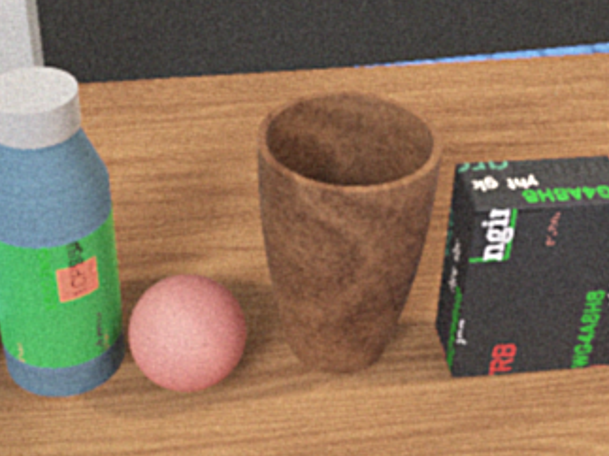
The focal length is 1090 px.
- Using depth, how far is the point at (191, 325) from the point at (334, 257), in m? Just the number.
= 0.06
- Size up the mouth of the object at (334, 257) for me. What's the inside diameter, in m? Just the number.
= 0.06
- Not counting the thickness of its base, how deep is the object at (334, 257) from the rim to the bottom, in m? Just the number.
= 0.09
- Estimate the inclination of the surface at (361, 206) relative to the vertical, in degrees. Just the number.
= 1
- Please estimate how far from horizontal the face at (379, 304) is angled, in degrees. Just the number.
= 81
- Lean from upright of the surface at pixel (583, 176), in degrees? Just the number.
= 90
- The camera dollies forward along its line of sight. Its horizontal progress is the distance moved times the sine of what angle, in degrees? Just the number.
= 52
